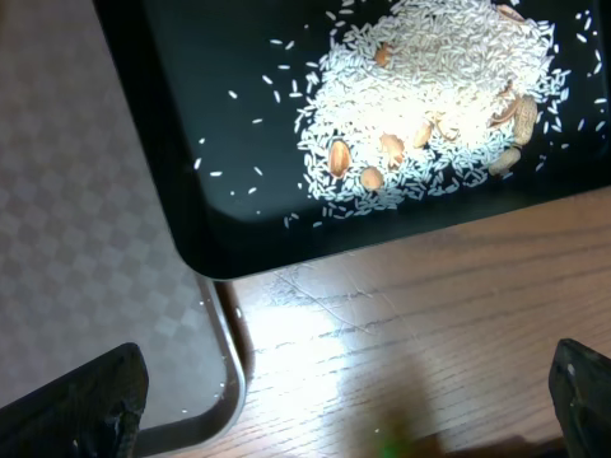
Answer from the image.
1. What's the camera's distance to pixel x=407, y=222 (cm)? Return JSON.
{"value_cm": 23.9}
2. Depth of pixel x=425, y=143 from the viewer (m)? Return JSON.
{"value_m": 0.239}
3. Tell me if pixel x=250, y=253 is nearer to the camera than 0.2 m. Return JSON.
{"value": false}
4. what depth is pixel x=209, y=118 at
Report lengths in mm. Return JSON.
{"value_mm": 245}
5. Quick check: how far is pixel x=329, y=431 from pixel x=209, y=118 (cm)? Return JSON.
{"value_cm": 22.2}
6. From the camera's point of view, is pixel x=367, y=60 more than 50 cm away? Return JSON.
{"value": false}
